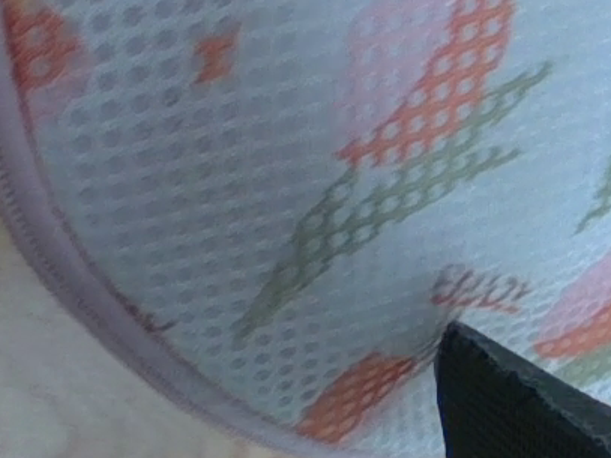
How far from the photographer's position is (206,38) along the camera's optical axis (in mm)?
106

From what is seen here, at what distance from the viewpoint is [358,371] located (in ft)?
0.46

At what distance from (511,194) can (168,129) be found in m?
0.05

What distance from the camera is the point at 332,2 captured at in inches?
4.35

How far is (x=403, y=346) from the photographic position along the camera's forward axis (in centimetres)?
14.1

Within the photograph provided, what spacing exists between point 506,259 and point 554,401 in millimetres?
30

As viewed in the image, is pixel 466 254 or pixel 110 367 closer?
pixel 466 254

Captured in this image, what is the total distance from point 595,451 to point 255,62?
5.3cm

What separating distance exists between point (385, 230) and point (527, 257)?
0.03 metres

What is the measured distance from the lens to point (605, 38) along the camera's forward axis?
0.13 m

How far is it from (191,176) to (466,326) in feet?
0.17

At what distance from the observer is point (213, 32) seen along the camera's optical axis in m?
0.11

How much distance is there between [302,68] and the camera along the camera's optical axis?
0.11 m

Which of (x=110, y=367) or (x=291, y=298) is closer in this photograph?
(x=291, y=298)

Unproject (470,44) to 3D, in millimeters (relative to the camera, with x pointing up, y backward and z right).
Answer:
(22, -121, 19)

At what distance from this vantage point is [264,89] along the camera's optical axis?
112mm

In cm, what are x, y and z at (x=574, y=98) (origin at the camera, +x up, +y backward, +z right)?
(1.7, -13.4, 3.5)

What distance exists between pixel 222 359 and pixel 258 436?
1.9 cm

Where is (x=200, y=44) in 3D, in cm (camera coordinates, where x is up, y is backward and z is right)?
(2.0, -10.6, -1.2)

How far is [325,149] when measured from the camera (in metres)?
0.12
